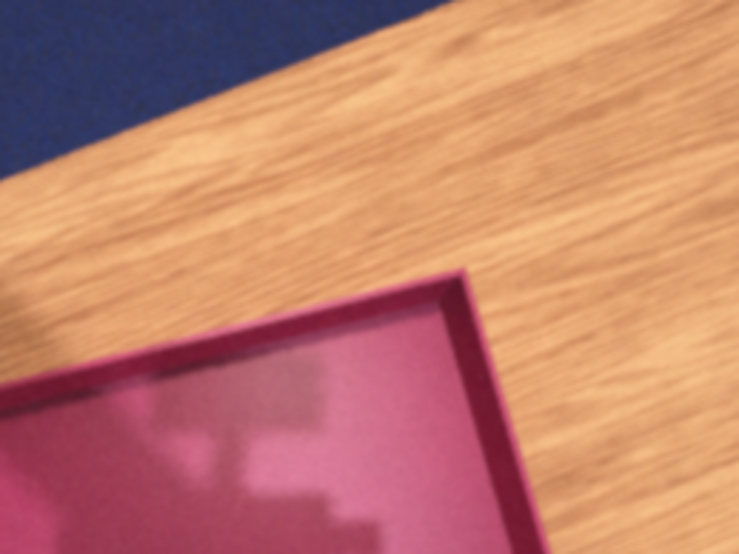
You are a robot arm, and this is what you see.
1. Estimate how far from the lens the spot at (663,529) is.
Roughly 30.9 centimeters
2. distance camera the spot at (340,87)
Roughly 35.3 centimeters
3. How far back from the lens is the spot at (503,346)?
Roughly 32.5 centimeters
